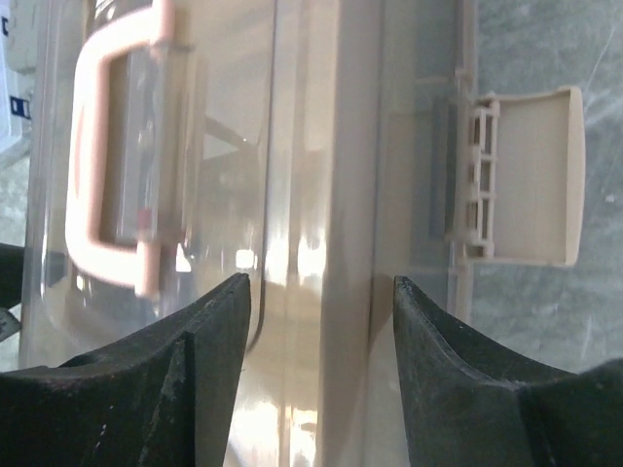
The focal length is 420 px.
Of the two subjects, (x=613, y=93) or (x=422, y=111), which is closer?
(x=422, y=111)

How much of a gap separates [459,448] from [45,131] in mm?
272

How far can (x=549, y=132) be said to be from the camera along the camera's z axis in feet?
0.67

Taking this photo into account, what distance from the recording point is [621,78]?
0.873ft

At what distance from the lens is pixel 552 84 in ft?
0.94

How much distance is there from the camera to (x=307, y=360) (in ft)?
0.46

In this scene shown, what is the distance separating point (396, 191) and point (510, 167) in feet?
0.28

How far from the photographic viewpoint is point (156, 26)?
17.8 centimetres

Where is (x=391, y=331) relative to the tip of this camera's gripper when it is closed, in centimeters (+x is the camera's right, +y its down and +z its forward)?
(2.6, 1.8, 0.4)

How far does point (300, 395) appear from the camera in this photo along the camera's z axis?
0.14 meters

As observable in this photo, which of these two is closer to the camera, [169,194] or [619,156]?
[169,194]

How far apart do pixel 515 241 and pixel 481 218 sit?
0.067ft

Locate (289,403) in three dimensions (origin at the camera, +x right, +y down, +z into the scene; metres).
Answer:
(-0.007, 0.057, 0.143)

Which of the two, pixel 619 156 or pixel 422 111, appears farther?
pixel 619 156

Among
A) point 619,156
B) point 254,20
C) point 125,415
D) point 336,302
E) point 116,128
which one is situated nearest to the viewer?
point 125,415

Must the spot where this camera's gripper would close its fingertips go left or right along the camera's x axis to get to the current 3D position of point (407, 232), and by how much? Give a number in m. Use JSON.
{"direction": "right", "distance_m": 0.036}

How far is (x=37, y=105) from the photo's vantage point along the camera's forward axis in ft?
0.85

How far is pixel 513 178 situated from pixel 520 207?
15 millimetres

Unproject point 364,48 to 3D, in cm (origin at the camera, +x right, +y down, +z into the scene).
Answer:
(1.8, -6.4, 14.4)

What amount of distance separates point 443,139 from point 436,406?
14.1 centimetres

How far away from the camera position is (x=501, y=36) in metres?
0.31

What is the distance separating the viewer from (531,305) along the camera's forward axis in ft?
0.94

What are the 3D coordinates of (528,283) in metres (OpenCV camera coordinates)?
(0.154, 0.035, 0.290)

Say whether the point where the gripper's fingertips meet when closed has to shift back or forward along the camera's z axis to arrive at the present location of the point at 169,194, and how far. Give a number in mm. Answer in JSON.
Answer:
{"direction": "forward", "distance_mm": 27}

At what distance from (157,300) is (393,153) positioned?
0.378 feet

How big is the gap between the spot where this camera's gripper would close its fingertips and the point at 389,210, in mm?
38

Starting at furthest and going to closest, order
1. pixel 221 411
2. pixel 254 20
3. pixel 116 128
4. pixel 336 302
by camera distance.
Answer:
pixel 116 128
pixel 254 20
pixel 336 302
pixel 221 411
